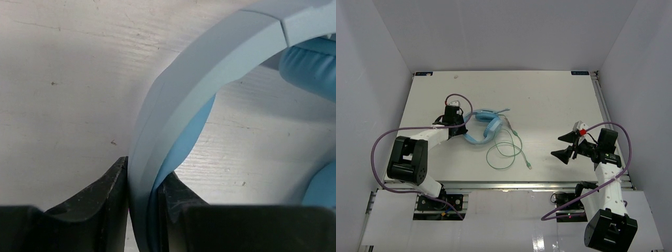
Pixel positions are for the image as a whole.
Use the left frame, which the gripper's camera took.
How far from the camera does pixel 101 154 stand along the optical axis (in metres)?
0.15

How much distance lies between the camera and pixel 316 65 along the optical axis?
118 mm

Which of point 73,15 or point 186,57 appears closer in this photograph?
point 186,57

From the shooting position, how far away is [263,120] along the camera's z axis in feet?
0.57

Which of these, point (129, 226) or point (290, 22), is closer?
point (290, 22)

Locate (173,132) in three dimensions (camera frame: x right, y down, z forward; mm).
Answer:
(2, 3, 96)

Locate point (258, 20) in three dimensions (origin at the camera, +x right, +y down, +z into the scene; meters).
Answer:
(0.031, -0.037, 0.092)

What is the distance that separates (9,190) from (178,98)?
119 millimetres

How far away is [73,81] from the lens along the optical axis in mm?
141

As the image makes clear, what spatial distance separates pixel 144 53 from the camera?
0.482 ft

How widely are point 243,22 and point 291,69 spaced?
0.05m

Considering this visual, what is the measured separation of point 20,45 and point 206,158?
5.00 inches

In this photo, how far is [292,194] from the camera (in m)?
0.19

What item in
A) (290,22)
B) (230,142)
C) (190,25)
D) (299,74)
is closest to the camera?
(290,22)

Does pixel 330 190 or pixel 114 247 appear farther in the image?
pixel 330 190

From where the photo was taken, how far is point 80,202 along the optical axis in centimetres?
8.1

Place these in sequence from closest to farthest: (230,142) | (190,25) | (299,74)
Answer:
(299,74)
(190,25)
(230,142)

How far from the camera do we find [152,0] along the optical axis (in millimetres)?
142

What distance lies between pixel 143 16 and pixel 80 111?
64 millimetres

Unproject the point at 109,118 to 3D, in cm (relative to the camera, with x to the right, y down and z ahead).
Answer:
(-3.4, -0.4, 15.0)

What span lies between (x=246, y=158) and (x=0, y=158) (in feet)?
0.50

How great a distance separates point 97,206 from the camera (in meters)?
0.08

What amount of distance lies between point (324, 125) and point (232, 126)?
7.1cm
